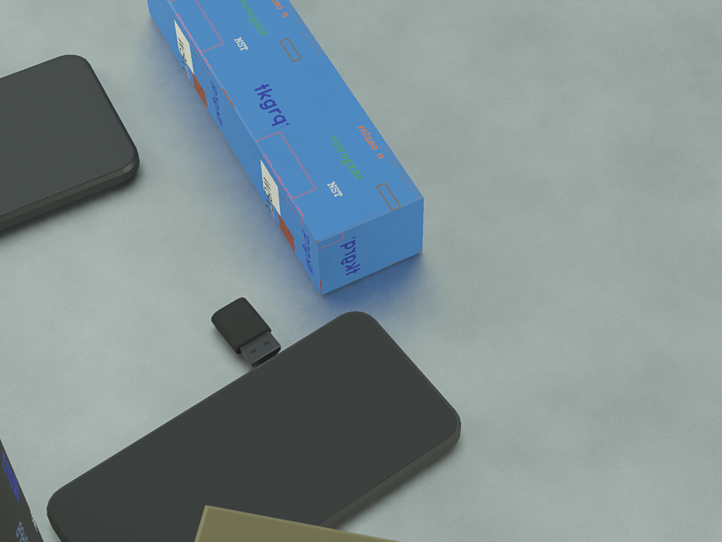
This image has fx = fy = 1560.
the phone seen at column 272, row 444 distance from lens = 595 millimetres
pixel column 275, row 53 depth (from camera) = 669 millimetres
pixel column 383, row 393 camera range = 607 millimetres
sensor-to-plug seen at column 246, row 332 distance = 624 millimetres
